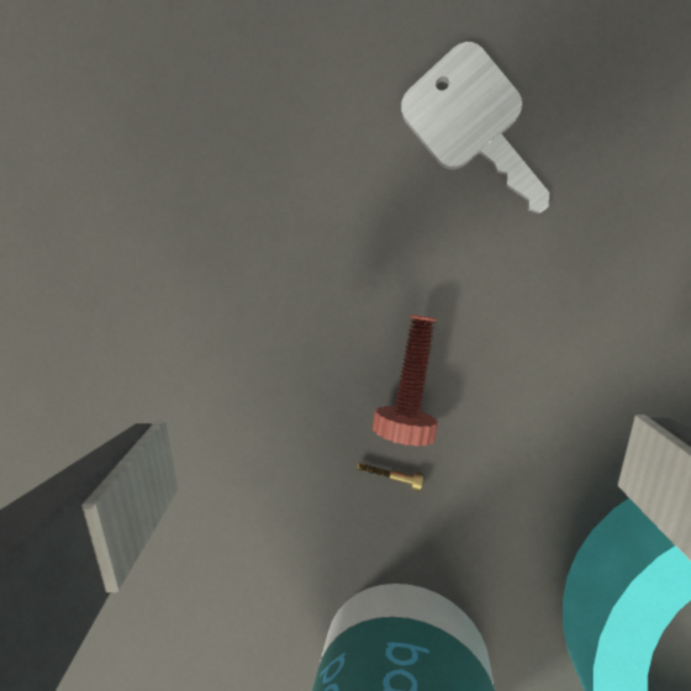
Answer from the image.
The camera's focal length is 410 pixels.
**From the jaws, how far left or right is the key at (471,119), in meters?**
Right 0.025 meters.

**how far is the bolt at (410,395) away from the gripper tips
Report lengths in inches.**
1.4 inches.

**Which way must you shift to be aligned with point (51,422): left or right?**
Left.

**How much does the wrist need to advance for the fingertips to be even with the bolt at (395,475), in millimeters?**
38 millimeters.

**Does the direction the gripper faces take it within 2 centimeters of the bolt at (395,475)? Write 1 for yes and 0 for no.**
0

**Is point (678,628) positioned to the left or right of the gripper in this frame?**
Right.

